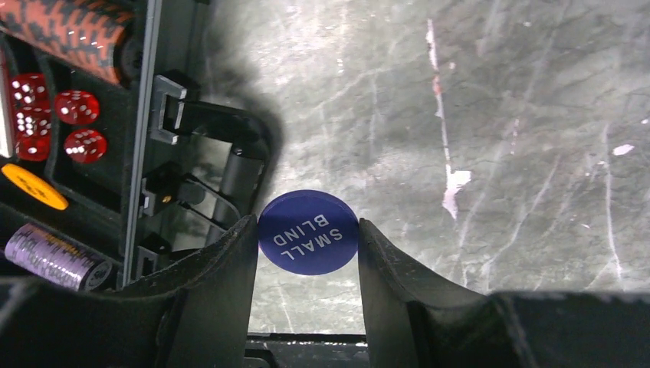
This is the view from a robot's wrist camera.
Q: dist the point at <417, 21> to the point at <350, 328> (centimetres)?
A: 22.7
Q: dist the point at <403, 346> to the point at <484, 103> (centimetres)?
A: 15.1
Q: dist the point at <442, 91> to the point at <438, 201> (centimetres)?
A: 6.6
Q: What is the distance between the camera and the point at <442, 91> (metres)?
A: 0.176
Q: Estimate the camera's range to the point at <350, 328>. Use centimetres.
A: 27.1
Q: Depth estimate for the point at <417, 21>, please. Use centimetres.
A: 16.5
